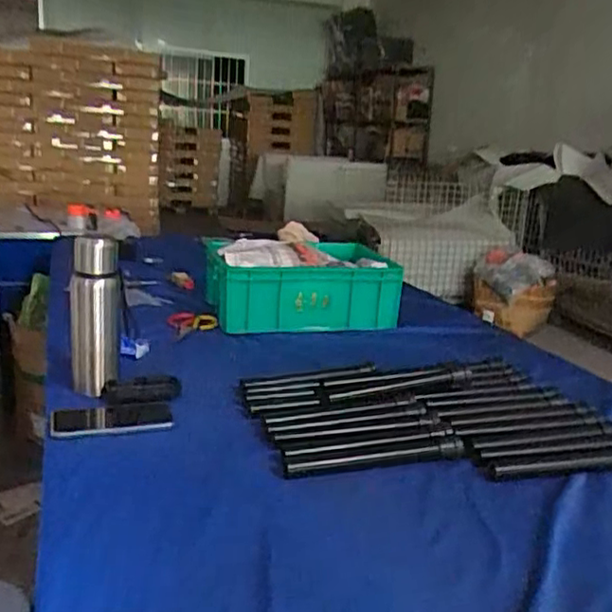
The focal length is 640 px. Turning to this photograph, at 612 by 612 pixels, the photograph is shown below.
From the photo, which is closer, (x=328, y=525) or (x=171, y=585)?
(x=171, y=585)

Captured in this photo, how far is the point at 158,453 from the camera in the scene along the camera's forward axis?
83.3 cm

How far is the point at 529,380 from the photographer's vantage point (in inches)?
43.92

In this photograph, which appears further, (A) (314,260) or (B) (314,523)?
(A) (314,260)

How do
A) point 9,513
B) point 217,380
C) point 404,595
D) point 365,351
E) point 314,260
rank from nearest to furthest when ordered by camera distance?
1. point 404,595
2. point 217,380
3. point 365,351
4. point 314,260
5. point 9,513

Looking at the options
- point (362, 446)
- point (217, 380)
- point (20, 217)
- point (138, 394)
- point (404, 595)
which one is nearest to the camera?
point (404, 595)

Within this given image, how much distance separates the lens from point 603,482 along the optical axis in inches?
32.33

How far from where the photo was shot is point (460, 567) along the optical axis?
642 mm

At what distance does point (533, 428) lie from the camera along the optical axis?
927mm

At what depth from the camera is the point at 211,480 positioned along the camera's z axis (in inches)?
30.76

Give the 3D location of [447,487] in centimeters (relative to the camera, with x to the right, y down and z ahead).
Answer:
(17.1, 22.0, 77.9)

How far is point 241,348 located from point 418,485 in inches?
21.73

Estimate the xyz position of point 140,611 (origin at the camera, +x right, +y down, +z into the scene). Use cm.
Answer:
(-14.3, 26.5, 55.8)

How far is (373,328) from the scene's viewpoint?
1.431m

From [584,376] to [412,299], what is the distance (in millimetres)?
572

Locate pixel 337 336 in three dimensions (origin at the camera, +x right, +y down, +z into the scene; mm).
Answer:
(65, 63, 1327)

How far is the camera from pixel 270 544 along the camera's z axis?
2.174 feet

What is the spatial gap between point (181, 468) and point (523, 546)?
40.9cm

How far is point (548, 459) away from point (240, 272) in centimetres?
68.0

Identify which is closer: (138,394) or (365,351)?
(138,394)

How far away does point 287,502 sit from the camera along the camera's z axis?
73.4 cm

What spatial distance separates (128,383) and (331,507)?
0.412m

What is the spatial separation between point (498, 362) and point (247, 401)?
18.77 inches
